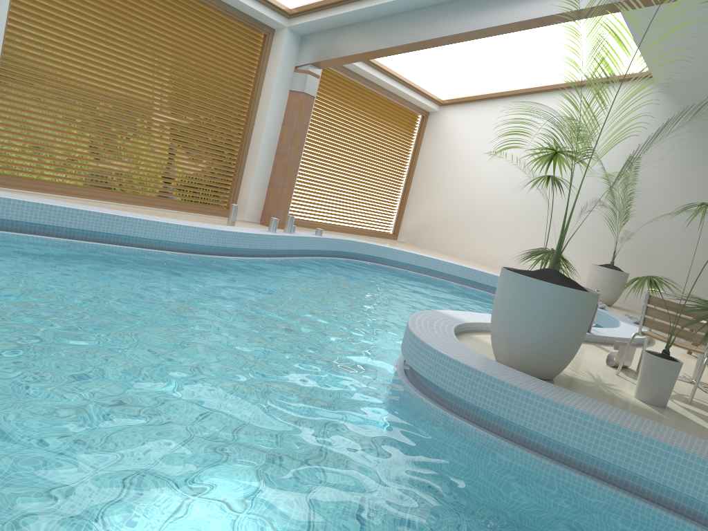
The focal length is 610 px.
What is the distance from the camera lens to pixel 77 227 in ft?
20.2

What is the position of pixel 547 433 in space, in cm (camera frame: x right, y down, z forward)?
(105, 91, 333)

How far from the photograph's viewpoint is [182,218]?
26.9 feet

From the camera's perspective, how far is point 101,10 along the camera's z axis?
746cm

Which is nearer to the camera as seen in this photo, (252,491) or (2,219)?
(252,491)

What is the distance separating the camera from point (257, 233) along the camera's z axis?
25.8 feet

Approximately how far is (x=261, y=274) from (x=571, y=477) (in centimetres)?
445

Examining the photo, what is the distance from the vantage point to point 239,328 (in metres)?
4.48

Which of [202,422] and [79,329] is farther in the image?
[79,329]

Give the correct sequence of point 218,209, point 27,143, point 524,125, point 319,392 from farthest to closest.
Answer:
1. point 524,125
2. point 218,209
3. point 27,143
4. point 319,392

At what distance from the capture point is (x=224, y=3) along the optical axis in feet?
28.2

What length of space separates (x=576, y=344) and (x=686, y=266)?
8.40m

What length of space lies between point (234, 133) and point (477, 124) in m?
5.90

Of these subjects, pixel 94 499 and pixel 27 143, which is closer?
pixel 94 499

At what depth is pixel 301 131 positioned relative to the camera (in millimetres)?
9818

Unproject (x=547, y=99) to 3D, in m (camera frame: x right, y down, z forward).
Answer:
(3.94, -3.37, 12.49)

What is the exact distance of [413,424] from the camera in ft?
11.1

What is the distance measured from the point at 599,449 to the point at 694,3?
24.1 feet

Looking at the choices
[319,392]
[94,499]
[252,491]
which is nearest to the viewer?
[94,499]

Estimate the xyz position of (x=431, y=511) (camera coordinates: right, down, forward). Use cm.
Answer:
(31, 99, 247)

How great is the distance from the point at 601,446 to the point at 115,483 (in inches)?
93.4

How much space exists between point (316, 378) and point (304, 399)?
0.40 meters

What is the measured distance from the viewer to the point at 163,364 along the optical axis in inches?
132
